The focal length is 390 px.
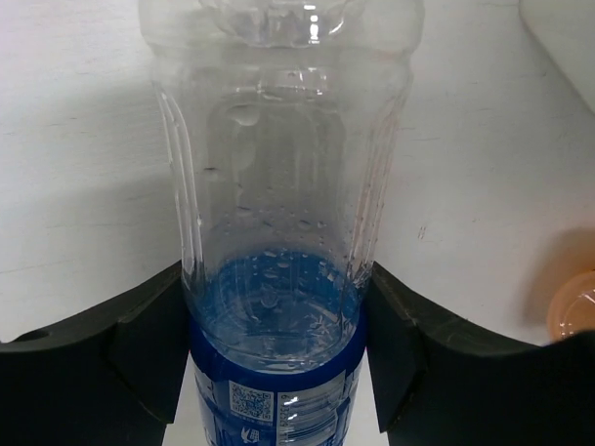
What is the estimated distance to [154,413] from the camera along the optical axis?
10.1 cm

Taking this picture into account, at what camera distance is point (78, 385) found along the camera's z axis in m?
0.07

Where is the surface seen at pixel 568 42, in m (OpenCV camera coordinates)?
(0.098, -0.065, 0.139)

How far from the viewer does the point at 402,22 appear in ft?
0.42

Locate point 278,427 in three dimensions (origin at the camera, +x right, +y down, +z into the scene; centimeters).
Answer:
(-0.6, 6.2, 11.5)

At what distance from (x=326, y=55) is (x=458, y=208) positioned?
87mm

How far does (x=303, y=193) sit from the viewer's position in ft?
0.48

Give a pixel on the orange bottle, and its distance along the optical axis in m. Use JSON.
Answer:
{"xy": [583, 303], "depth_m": 0.176}

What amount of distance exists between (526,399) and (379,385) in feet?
0.24

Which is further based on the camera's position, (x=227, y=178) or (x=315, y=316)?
(x=227, y=178)

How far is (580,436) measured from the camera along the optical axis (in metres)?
0.04

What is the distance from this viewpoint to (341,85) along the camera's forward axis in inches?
5.32

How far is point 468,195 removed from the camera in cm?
16.4

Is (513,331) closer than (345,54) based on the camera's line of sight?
No

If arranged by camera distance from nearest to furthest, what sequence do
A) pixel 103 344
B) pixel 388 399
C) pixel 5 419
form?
pixel 5 419 < pixel 103 344 < pixel 388 399

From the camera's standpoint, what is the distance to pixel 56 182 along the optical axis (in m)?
0.13

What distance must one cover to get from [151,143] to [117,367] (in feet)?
0.26

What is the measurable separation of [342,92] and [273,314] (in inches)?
3.16
